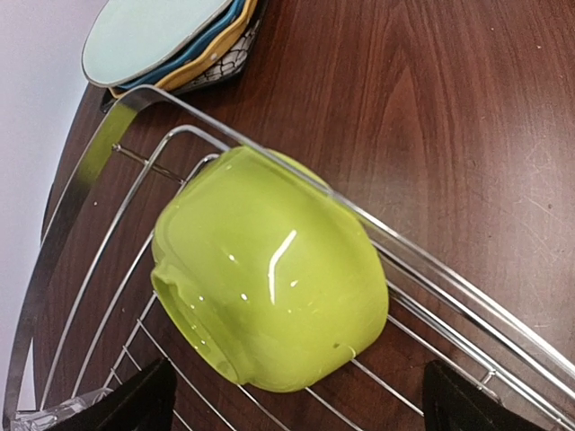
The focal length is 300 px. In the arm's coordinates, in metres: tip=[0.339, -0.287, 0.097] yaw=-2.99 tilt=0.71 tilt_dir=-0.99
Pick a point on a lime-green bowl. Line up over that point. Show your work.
Lime-green bowl: at (268, 277)
Spot straight below the gripper: (301, 379)
Offset right in the picture: about -0.004 m
Offset up in the picture: about 0.036 m
Picture right, in the arm's axes = (cos(yaw), sin(yaw)) = (cos(-2.99), sin(-2.99)) = (-0.989, -0.151)
Picture up, in the arm's axes = (-sin(yaw), cos(yaw)) = (0.151, -0.989)
Move = offset right * picture right + offset up * picture up = -0.004 * (-0.989, -0.151) + 0.036 * (0.151, -0.989) = (0.009, -0.035) m
Goal = tip + move = (0.339, -0.287) + (0.009, -0.035) = (0.348, -0.322) m
Length of the move = sqrt(0.009^2 + (-0.035)^2) = 0.036 m
Already lined up (within 0.02 m)? 0.036 >= 0.02, so no
